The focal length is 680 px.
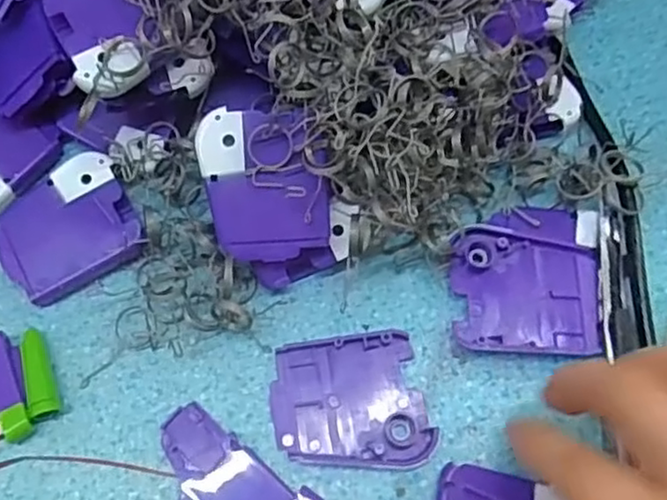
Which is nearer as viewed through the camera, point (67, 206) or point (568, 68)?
point (67, 206)

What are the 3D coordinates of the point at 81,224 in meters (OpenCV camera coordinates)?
(-0.111, -0.011, 0.291)

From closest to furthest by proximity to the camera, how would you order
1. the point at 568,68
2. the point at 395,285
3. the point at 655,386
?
the point at 655,386
the point at 395,285
the point at 568,68

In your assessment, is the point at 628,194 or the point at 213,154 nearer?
the point at 213,154

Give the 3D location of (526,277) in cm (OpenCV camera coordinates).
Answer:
(8.1, 1.1, 29.8)

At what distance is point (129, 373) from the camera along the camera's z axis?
0.283 metres

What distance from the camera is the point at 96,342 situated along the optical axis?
11.31 inches

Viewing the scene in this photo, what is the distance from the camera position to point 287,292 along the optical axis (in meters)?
0.299

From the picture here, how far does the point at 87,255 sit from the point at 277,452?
4.57 inches

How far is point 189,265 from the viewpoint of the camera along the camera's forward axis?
293 mm

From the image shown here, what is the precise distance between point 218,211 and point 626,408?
0.161 meters

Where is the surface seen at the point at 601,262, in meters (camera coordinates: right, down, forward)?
(0.111, 0.005, 0.296)

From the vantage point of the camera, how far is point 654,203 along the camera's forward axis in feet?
1.057

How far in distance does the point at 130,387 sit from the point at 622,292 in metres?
0.206

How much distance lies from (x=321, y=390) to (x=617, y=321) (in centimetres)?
12.1

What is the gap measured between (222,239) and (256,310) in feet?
0.122

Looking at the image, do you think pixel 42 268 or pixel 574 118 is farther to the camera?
pixel 574 118

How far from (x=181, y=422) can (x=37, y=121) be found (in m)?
0.159

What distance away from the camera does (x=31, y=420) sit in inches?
10.42

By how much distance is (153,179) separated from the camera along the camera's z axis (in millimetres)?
299

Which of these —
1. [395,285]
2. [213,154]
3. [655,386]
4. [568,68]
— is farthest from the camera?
[568,68]

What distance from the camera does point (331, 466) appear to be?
0.895 feet

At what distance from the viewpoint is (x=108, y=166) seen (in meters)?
0.296
